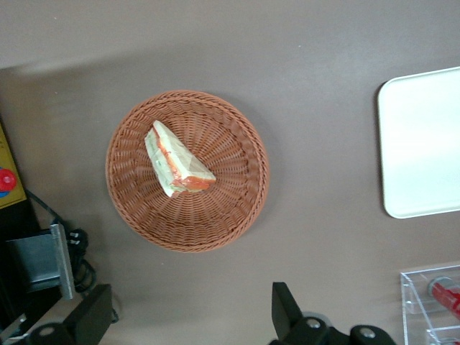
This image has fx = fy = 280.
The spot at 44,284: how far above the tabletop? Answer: 0.062m.
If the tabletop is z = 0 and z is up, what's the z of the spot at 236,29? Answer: 0.000m.
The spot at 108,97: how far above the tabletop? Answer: 0.000m.
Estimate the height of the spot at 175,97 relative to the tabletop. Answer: 0.056m.
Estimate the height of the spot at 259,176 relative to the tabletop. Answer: 0.051m.
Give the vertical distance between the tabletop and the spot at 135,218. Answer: 0.042m.
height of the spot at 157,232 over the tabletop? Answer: 0.039m.
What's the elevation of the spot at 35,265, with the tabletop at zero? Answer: 0.059m.
